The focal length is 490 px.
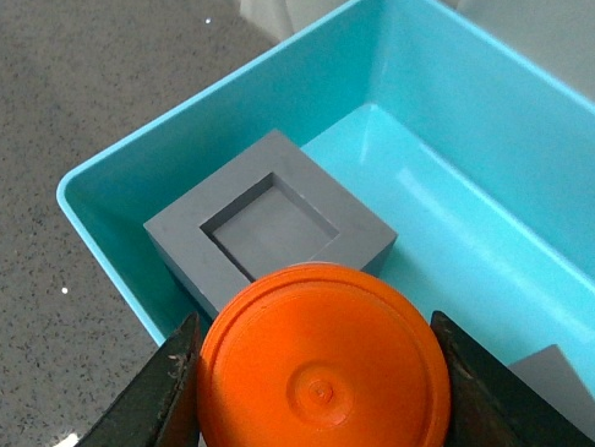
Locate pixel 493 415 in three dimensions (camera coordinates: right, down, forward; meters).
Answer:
(0.029, 0.029, 0.075)

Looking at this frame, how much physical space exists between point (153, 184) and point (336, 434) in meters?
0.211

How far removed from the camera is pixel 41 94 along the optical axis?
381 millimetres

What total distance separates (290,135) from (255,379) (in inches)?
10.42

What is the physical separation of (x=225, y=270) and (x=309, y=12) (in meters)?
0.194

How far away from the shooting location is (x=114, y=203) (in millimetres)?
255

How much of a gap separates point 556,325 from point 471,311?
49 mm

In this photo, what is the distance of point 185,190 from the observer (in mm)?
291

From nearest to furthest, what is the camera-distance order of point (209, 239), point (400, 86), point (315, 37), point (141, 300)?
point (141, 300)
point (209, 239)
point (315, 37)
point (400, 86)

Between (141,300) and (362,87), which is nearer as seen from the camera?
(141,300)

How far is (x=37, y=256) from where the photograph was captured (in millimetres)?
315

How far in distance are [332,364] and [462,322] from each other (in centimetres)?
23.5

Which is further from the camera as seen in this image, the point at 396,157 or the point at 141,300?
the point at 396,157

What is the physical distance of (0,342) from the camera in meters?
0.287

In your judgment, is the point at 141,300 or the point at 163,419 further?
the point at 141,300

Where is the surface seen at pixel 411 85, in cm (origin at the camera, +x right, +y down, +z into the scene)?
(7.7, -9.4, 33.4)

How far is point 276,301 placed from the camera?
0.291 ft

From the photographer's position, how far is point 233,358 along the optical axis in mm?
86

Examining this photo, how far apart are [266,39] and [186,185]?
18.7cm

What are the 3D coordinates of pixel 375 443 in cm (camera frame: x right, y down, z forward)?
(1.3, 3.8, 8.4)

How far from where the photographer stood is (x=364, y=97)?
0.369m

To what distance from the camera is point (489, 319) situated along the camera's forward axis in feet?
0.987

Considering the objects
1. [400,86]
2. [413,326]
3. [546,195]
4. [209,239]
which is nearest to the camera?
[413,326]
